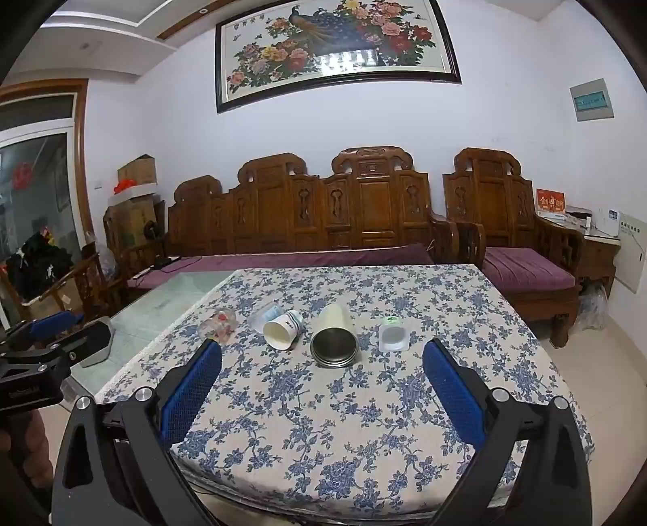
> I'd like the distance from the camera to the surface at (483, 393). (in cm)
6.7
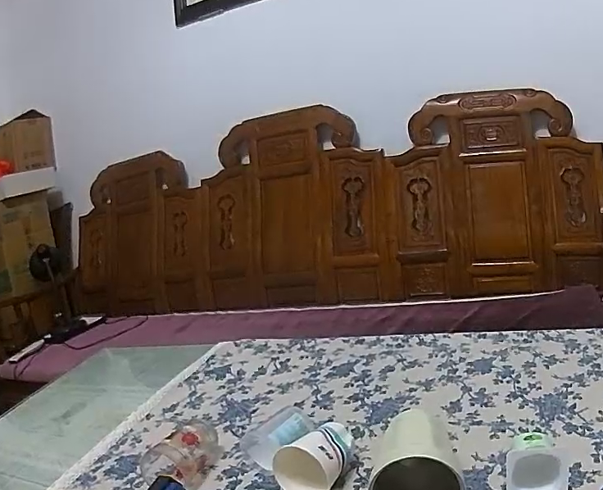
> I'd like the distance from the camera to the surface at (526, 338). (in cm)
81.6
